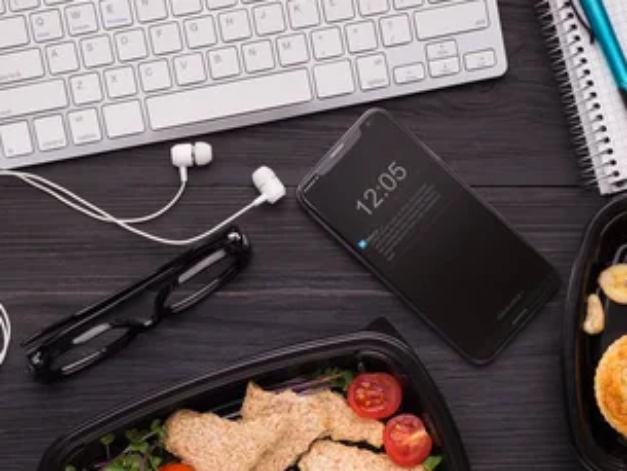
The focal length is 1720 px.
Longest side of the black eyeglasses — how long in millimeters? 136
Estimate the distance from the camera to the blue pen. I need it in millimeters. 912
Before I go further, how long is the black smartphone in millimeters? 142
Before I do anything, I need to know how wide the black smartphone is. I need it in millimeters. 70
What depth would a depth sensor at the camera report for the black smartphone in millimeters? 939
